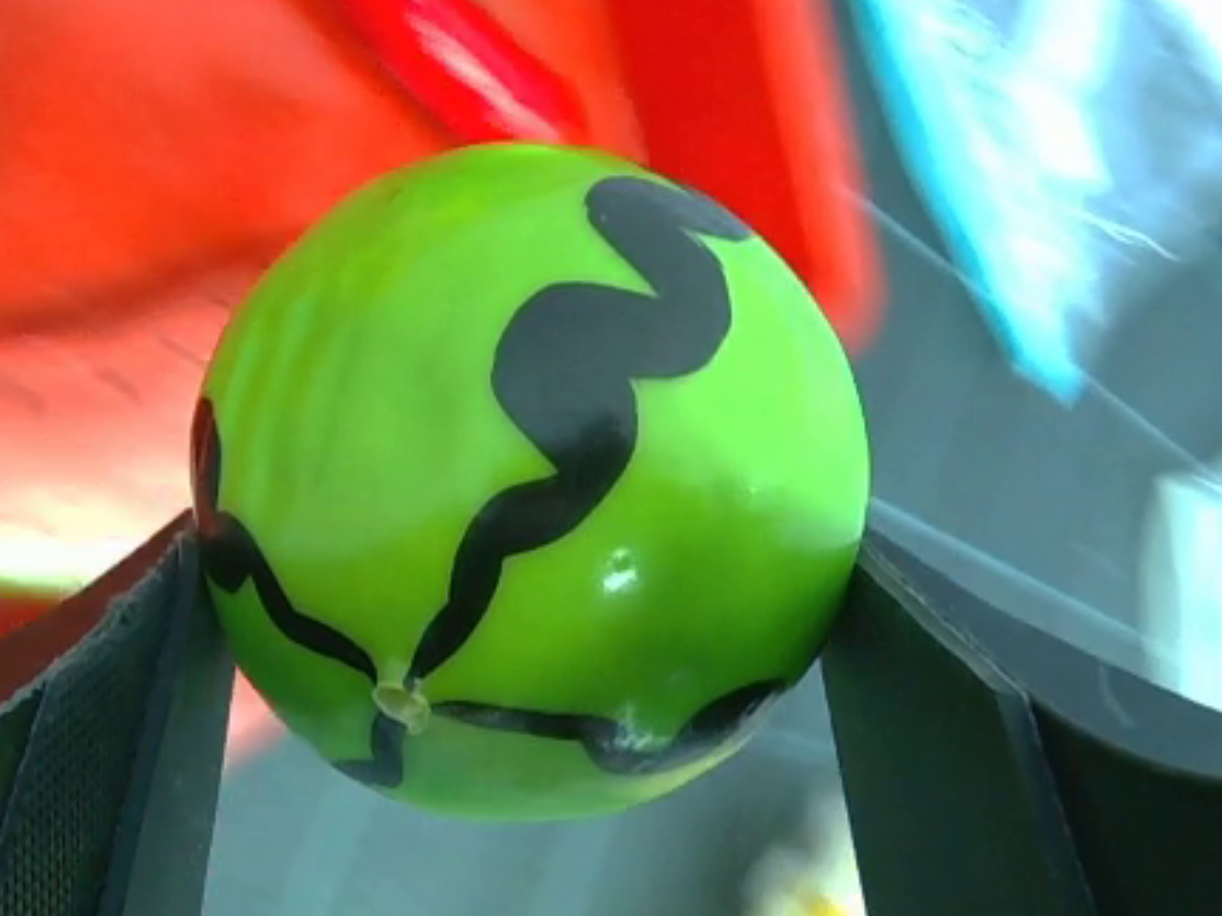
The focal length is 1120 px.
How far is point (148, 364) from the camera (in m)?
0.268
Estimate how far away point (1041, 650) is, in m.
0.095
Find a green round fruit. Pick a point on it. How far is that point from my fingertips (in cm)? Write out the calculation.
Where the fingertips would meet: at (536, 536), depth ~ 14.9 cm
Green round fruit: at (531, 438), depth ~ 10.2 cm
Ahead = object depth - fingertip depth = 10.2 - 14.9 = -4.7 cm
Right of the fingertips ~ 0.1 cm
Down from the fingertips ~ -1.5 cm
Distance = sqrt(ahead**2 + right**2 + down**2) = sqrt((-4.7)**2 + 0.1**2 + (-1.5)**2) = 4.9 cm
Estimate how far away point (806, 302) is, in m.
0.124
